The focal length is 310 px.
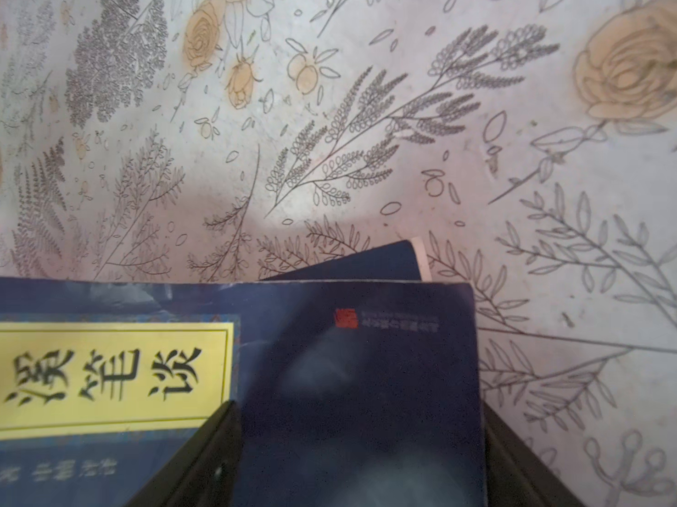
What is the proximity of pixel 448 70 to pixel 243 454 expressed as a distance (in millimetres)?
131

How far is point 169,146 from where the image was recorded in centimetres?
17.4

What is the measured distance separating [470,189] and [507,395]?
0.060 meters

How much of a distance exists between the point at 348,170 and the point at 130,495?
11.8 centimetres

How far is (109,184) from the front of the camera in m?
0.212

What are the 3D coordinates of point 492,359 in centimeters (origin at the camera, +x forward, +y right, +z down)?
(9.3, 4.7, 3.0)

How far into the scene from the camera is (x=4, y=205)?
0.325 m

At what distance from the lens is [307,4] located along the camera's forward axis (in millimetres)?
121

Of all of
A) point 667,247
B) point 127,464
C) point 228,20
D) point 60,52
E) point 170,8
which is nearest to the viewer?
point 667,247

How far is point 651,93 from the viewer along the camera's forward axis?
2.76 inches

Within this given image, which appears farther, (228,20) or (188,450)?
(228,20)

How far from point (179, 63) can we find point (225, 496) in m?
0.183

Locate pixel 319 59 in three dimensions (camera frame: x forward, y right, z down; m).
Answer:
(0.120, -0.007, -0.071)

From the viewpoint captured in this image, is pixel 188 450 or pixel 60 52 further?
pixel 60 52

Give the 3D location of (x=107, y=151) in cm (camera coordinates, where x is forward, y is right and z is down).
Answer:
(21.1, -15.2, -6.4)

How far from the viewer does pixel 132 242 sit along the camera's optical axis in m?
0.200

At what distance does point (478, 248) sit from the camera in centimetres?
9.3

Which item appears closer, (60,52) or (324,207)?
(324,207)

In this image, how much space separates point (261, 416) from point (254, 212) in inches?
3.14

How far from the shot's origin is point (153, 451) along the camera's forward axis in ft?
0.321

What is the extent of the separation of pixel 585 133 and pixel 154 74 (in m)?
0.208

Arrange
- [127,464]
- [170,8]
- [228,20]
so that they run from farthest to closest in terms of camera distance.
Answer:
[170,8] → [228,20] → [127,464]

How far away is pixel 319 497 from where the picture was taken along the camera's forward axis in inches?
3.70
